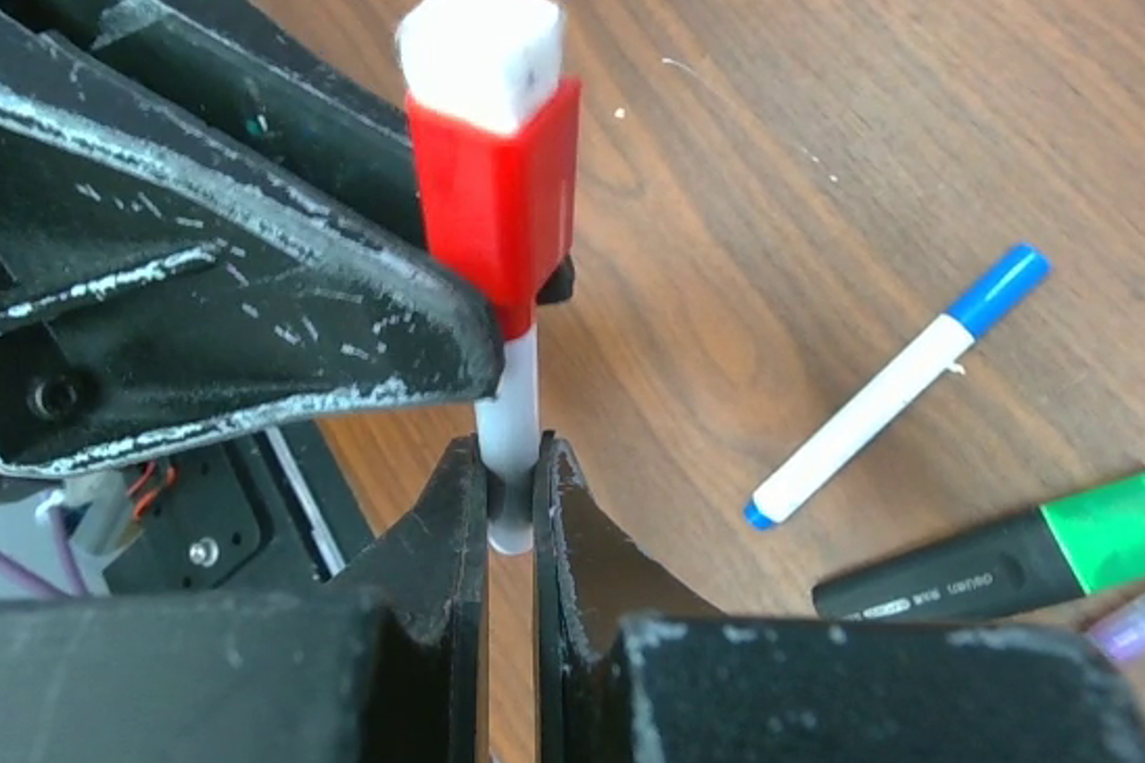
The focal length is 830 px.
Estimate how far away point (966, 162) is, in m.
0.265
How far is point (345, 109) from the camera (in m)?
0.101
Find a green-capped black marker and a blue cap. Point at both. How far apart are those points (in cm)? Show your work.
Green-capped black marker: at (1100, 538), depth ~ 22.8 cm
Blue cap: at (1026, 266), depth ~ 24.7 cm
Offset across the image ~ 7.9 cm
Depth offset = 24.7 - 22.8 = 1.9 cm
Total distance = sqrt(offset across the image**2 + depth offset**2) = sqrt(7.9**2 + 1.9**2) = 8.1 cm
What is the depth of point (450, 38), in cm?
6.7
